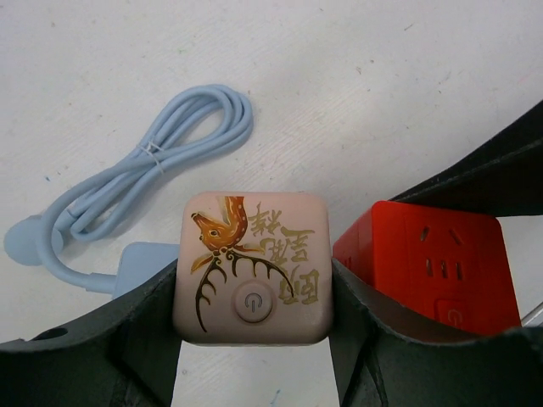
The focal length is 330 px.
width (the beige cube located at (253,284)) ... 5 centimeters.
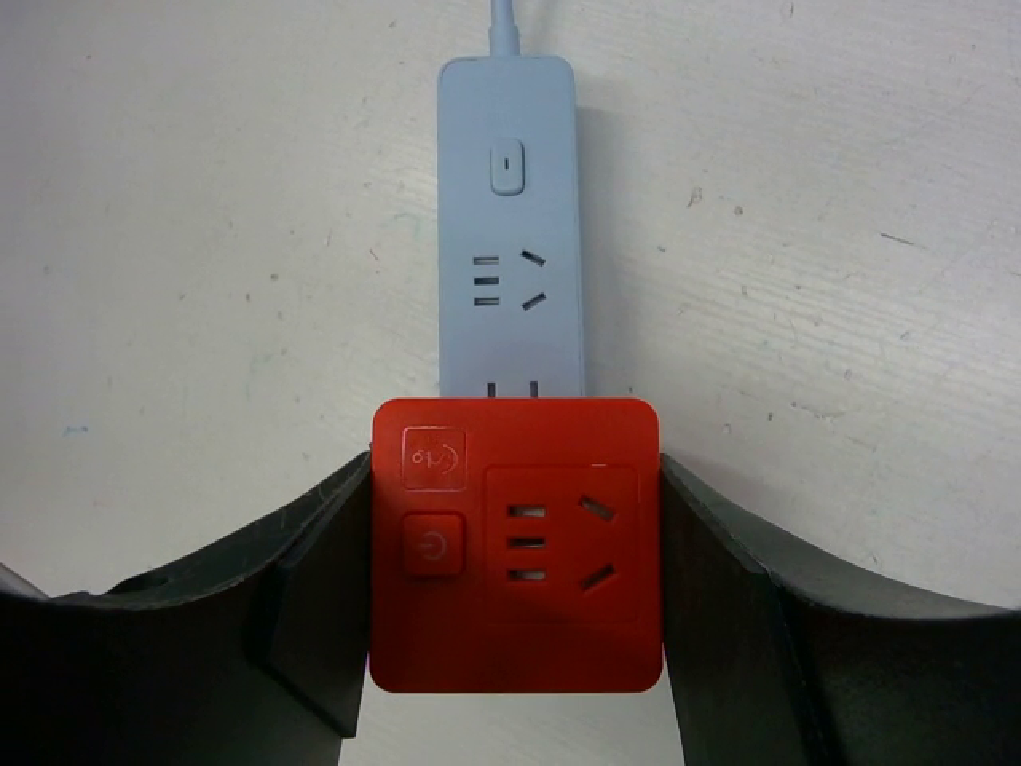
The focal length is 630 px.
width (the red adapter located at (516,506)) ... 6 centimeters.
